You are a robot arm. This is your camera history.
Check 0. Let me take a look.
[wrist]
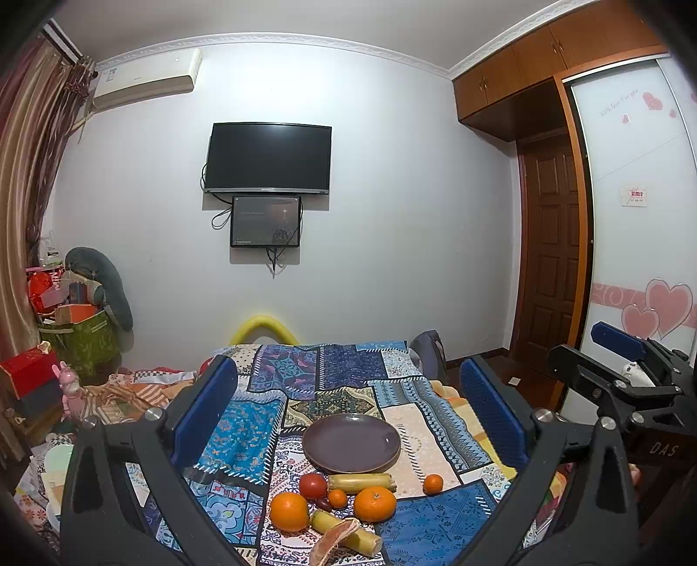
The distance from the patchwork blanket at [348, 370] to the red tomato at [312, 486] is 0.47 metres.
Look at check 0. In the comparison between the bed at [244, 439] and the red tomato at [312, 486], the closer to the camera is the red tomato.
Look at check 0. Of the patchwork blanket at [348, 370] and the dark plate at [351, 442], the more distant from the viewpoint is the patchwork blanket.
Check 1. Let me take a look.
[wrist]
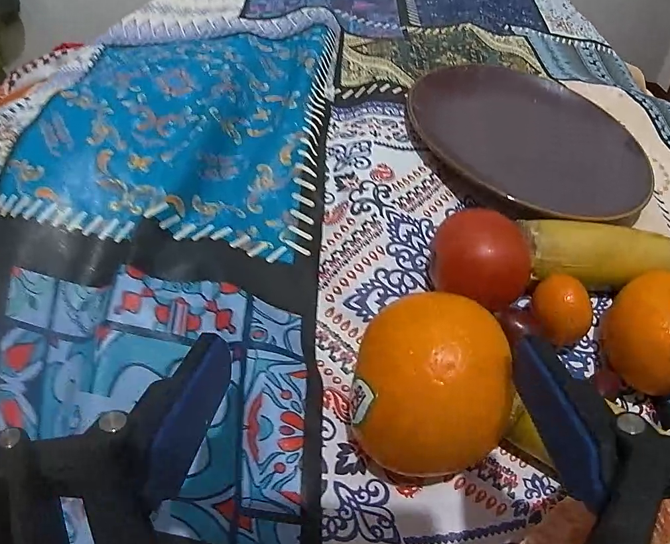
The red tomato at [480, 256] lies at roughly 0.17 metres from the camera.
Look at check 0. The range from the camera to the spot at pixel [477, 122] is 1.72 metres.
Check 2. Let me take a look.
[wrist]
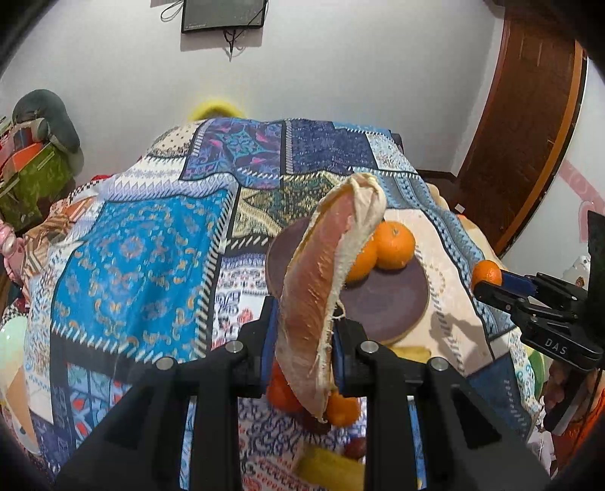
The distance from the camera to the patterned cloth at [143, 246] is 0.23 metres.
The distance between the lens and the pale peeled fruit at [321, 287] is 0.09 metres.
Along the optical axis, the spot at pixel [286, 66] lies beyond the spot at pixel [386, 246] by 0.71 metres.
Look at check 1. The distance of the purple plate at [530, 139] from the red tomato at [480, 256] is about 0.16 metres.
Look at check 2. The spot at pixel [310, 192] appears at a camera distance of 0.40 metres.
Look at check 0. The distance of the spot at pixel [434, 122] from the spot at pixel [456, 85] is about 0.50 metres.
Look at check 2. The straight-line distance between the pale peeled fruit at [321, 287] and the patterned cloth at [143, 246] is 0.24 metres.
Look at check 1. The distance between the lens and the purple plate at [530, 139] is 0.26 metres.
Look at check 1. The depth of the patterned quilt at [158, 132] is 0.23 metres.
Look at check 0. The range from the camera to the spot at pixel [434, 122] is 1.72 metres.
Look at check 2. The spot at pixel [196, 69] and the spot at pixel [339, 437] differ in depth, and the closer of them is the spot at pixel [339, 437].
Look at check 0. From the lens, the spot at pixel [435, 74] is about 1.67 metres away.
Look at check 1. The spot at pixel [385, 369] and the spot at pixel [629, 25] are 2.14 metres apart.
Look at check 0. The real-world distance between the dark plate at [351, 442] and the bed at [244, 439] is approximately 0.22 metres.
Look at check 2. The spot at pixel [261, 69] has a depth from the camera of 0.95 metres.
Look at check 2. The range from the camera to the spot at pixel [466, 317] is 0.24 metres.
